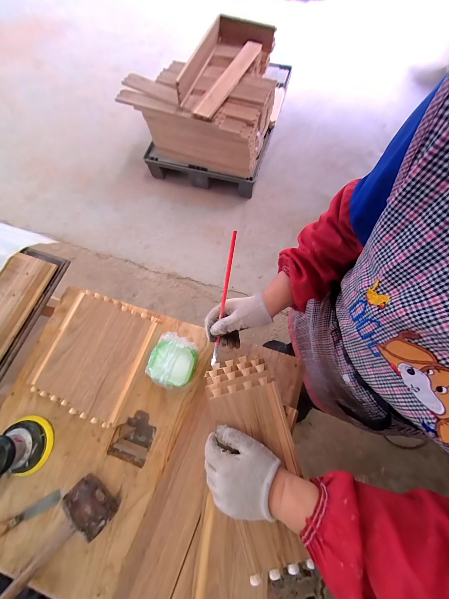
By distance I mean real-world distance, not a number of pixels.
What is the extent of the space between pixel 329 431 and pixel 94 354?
3.882 feet

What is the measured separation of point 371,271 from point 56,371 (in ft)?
2.053

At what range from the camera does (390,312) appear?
22.6cm

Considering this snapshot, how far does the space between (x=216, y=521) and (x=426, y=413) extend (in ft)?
1.215

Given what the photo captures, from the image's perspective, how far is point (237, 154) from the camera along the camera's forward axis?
52.21 inches

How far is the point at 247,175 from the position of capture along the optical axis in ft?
4.750

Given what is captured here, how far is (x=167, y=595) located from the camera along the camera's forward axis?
383mm

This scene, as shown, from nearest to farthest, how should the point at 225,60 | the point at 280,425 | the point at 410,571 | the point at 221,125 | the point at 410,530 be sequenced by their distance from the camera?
the point at 410,571 < the point at 410,530 < the point at 280,425 < the point at 221,125 < the point at 225,60

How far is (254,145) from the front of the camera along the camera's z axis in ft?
4.421

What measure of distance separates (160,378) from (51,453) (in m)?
0.317

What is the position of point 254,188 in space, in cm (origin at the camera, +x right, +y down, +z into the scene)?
(21.6, -79.4, 155.5)

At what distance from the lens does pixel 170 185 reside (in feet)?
5.164

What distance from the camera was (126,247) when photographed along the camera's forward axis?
1469mm

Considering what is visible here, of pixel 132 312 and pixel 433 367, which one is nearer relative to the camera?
pixel 433 367

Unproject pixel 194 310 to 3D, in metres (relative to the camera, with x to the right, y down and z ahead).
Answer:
(-0.184, 0.065, 1.310)

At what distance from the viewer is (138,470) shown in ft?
1.552

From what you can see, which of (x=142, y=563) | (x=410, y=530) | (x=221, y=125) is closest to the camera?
(x=410, y=530)

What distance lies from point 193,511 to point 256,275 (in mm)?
1170

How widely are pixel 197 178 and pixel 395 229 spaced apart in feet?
5.210

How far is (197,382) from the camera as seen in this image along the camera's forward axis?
1.698 ft

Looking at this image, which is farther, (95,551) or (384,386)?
(95,551)

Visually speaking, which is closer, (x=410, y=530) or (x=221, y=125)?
(x=410, y=530)

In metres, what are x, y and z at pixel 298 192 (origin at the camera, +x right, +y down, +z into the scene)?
(0.567, -0.814, 1.659)
